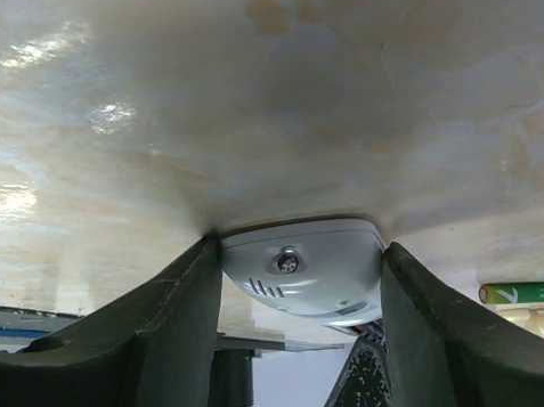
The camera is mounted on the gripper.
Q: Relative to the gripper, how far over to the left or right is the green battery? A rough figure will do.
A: Right: 11 centimeters
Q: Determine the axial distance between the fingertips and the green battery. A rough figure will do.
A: About 4 centimeters
